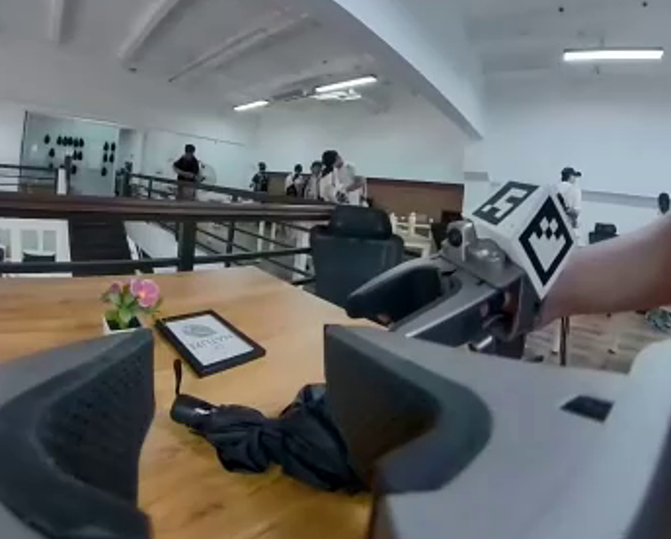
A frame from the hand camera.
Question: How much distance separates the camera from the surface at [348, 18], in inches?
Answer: I'd say 53.6 in.

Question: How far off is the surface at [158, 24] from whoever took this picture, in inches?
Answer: It's about 112.1 in away.

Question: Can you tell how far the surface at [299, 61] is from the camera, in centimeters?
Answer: Close to 424.6 cm.

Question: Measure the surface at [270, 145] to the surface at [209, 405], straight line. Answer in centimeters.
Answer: I'd say 608.9 cm.

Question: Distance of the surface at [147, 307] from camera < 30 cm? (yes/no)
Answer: no

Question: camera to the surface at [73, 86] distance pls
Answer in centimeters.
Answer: 326.0 cm from the camera.

